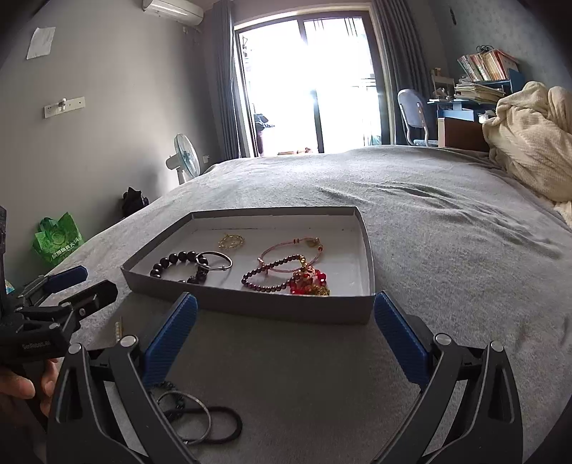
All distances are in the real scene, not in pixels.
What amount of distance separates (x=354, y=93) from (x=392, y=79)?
55.2cm

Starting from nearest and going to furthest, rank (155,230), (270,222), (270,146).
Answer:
(270,222)
(155,230)
(270,146)

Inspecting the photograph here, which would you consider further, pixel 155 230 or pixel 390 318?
pixel 155 230

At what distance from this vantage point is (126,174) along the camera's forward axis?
1.317 metres

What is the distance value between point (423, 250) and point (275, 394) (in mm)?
239

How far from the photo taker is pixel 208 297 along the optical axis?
0.189 m

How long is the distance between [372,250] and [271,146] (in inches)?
115.81

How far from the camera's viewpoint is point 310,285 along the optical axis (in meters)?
0.214

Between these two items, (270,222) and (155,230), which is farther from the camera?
(155,230)

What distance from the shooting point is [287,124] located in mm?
2703

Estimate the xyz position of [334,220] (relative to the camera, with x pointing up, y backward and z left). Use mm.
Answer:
(17, -327, -73)

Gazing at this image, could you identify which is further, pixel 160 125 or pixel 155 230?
pixel 160 125

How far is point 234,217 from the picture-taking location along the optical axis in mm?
364

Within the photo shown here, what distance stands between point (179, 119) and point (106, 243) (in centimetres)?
195.5

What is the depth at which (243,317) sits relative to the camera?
192 mm

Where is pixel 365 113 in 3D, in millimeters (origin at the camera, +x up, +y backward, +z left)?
(1399, -2209, -937)

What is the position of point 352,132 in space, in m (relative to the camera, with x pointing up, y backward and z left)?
(1.206, -2.399, -0.808)

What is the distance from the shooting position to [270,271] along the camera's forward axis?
0.256 m

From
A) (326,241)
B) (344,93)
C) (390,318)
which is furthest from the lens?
(344,93)

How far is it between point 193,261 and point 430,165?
0.831m

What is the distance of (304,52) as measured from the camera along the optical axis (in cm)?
204.8

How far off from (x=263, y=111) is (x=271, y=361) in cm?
312.8

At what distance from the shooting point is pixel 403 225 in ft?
1.009
